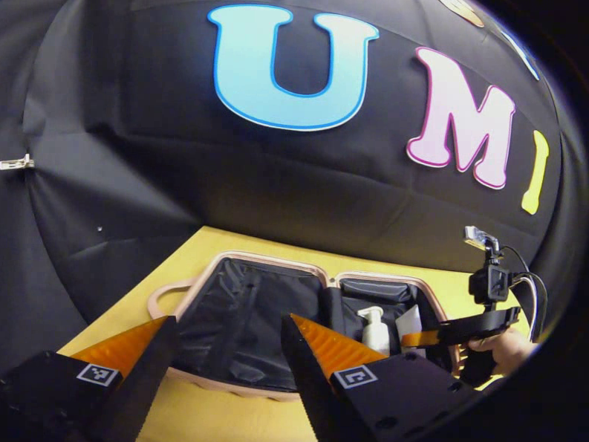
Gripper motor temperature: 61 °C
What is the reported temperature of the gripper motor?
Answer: 61 °C
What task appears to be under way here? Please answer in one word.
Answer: Packing
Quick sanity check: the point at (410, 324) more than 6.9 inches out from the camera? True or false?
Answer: True.
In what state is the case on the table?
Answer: The case is open.
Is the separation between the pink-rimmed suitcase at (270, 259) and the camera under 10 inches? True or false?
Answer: False.
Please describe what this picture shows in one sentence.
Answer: A wide-angle view shows a gripper's two jaws before a pink-rimmed case holding a white pump bottle on a yellow table, with another hand-held gripper at the right and colourful letters on a black backdrop.
